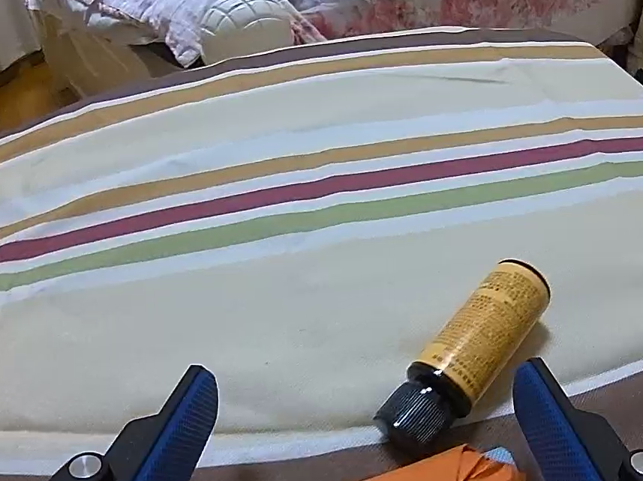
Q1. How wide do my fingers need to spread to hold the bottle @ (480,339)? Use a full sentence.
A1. In reality, the bottle @ (480,339) is 0.022 meters wide.

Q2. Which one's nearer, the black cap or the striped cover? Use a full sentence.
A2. Weighing the black cap against the striped cover for camera distance, the nearer is the black cap.

